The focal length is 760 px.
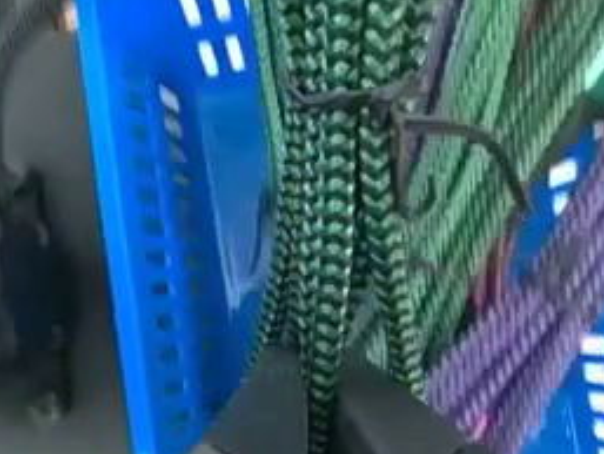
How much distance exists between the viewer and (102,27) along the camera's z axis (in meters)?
0.168

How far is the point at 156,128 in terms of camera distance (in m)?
0.192

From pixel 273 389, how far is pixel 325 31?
41mm

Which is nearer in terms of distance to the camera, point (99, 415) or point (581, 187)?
point (581, 187)

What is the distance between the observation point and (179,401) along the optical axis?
0.568 ft

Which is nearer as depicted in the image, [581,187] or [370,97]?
[370,97]

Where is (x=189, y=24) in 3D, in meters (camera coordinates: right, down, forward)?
(-0.028, -0.049, 0.187)

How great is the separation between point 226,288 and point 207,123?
47 mm

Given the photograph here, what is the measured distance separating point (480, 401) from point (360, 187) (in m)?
0.074

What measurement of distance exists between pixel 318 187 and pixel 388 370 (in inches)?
1.10

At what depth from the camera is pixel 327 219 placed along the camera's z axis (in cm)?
9.1

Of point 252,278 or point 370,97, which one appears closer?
point 370,97

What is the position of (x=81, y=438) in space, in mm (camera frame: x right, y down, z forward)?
(-60, 57, 200)

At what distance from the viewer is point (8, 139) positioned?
0.658 ft

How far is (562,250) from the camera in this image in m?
0.148

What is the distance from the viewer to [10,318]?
15.9 centimetres

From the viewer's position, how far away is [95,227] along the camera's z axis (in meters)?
0.200

